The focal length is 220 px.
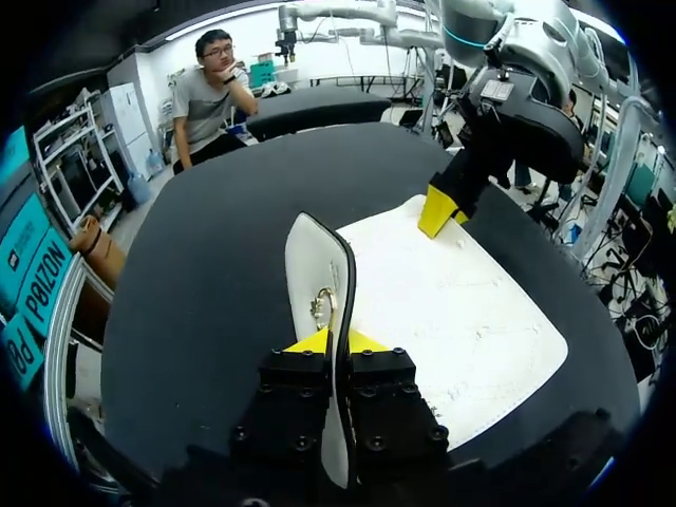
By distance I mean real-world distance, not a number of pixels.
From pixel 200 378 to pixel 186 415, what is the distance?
0.143 ft

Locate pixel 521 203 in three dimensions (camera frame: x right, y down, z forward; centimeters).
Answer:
(183.3, -48.2, 163.6)

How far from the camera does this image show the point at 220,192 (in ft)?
1.222

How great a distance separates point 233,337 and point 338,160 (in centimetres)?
35.6

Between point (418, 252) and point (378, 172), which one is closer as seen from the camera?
point (418, 252)

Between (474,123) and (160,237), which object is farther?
(160,237)

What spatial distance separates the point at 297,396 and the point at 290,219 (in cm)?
25.0

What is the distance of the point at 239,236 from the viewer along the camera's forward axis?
0.280 m

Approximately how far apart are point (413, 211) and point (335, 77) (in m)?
5.131

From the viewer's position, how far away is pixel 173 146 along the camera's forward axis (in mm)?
956

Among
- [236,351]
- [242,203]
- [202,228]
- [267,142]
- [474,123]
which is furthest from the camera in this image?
[267,142]

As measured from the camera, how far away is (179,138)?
855 millimetres

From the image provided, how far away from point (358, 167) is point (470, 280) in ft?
0.987

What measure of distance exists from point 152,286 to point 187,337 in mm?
119

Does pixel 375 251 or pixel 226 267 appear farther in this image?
pixel 226 267

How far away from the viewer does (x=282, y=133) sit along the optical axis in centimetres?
88.7

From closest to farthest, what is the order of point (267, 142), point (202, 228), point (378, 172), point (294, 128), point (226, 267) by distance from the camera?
point (226, 267) → point (202, 228) → point (378, 172) → point (267, 142) → point (294, 128)

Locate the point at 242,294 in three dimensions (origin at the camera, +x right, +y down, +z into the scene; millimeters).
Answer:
(-100, 45, 217)

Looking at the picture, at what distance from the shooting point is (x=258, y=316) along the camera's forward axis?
0.199 meters

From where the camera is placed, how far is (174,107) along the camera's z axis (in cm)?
73.2

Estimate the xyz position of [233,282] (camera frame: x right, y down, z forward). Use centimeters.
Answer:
(-11.5, 3.4, 22.8)

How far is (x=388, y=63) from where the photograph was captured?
3.384 meters

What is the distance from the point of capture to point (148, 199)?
2.341m
